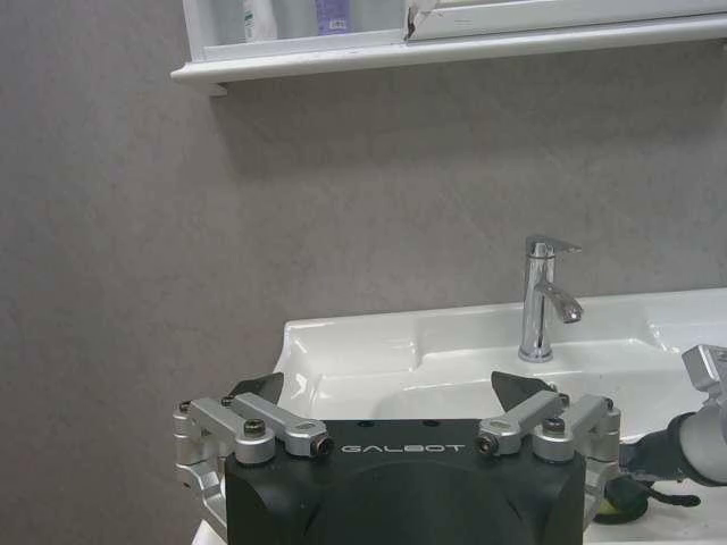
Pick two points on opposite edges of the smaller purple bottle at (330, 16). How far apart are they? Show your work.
Real size: about 4.1 cm
Edges: (318, 17), (349, 16)
Apparent size = sqrt((349 - 318)^2 + (17 - 16)^2) = 31 px
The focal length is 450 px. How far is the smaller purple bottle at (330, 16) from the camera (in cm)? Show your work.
Distance = focal length * real size / apparent size = 450 * 4.1 / 31 = 59.5 cm
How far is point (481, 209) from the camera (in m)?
0.703
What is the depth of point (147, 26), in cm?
64.3
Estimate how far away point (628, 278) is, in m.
0.730
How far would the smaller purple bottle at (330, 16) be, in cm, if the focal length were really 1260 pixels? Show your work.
Distance = focal length * real size / apparent size = 1260 * 4.1 / 31 = 166.6 cm
